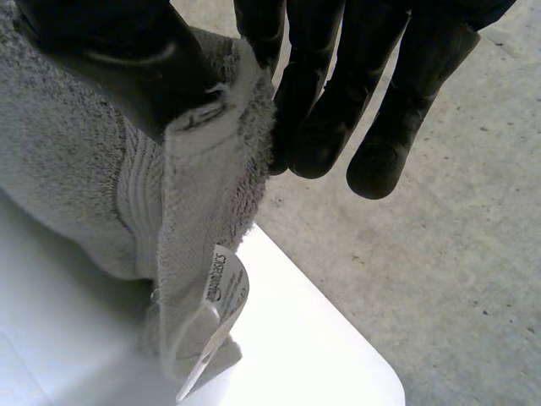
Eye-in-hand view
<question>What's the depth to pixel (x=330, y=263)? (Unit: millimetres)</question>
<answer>709 millimetres</answer>
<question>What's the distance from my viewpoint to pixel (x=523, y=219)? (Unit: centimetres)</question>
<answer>58.3 centimetres</answer>
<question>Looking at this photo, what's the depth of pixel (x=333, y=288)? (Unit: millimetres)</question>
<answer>710 millimetres</answer>
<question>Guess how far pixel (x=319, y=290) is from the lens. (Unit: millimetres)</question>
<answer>714 millimetres</answer>
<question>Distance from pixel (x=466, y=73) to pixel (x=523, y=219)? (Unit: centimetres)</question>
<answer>28.1 centimetres</answer>
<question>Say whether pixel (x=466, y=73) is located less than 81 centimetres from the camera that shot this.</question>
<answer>yes</answer>
